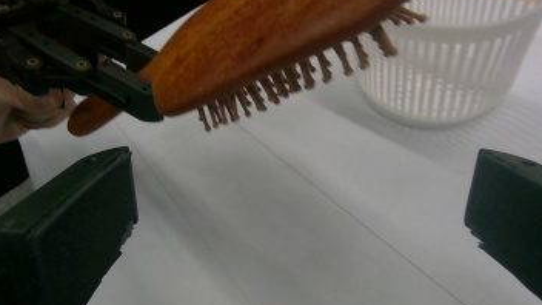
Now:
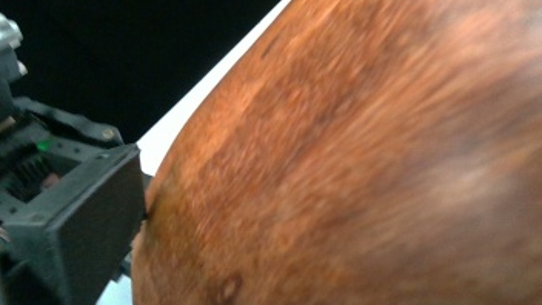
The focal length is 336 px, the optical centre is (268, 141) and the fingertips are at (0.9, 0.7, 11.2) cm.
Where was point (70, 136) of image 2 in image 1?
[86, 8]
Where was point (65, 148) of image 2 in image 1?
[82, 14]
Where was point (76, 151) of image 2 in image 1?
[92, 19]
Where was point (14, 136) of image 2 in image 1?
out of view
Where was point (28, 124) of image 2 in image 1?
out of view
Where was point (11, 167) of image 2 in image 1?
[35, 16]
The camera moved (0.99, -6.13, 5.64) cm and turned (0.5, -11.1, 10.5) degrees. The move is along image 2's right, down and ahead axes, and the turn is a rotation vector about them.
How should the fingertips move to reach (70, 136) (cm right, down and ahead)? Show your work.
Match in image 1: (86, 8)
Lens distortion: small
With the camera's turn undone = (86, 8) rotated by (-0.5, 11.1, -10.5) degrees = (145, 49)
Shift in y = 49 - 136 = -87 px
Pixels from centre = 49 - 141 = -92 px
Depth = (focal length * move down - pixels from centre * move ahead) / shift = (336 * (-6.13) - (-92) * 5.64) / (-87) = (-2059.68 - (-518.88)) / (-87) = -1540.8 / (-87) = 17.7 cm
Right of the camera ~ -10.6 cm
Down from the camera ~ -0.3 cm
Offset = (right, down, depth) - fingertips = (-10.6, -0.3, 17.7) - (0.9, 0.7, 11.2) = (-11.5, -1.0, 6.5) cm
Would the fingertips close on that exact spot? no
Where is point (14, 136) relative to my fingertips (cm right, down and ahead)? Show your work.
Match in image 1: out of view, so can't triangulate
Estimated depth ~ 15.9 cm
Right of the camera ~ -12.2 cm
Down from the camera ~ -0.2 cm
Offset = (right, down, depth) - fingertips = (-12.2, -0.2, 15.9) - (0.9, 0.7, 11.2) = (-13.1, -0.9, 4.7) cm
Would the fingertips close on that exact spot? no
